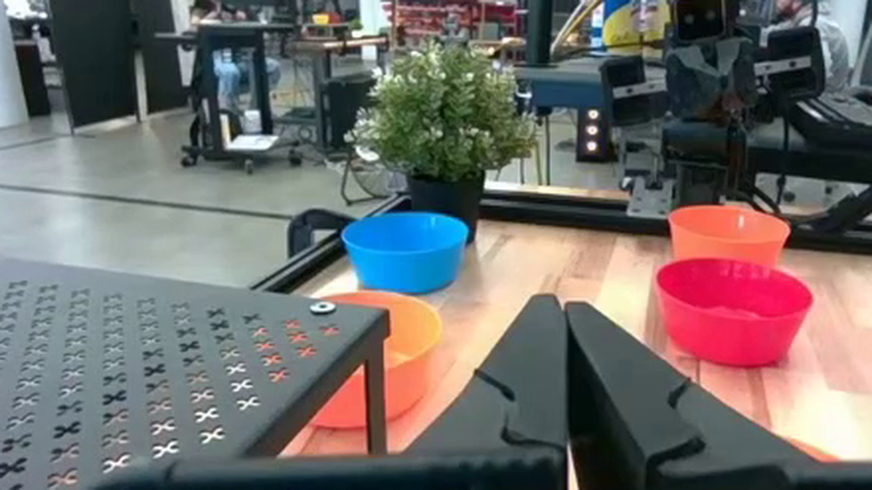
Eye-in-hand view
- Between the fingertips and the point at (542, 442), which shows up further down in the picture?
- the point at (542, 442)
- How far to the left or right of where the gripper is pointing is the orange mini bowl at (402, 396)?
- left by 82mm
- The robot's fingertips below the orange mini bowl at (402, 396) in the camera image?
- no
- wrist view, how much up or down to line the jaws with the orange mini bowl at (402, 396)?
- down by 198mm
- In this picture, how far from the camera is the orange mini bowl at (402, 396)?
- 417mm
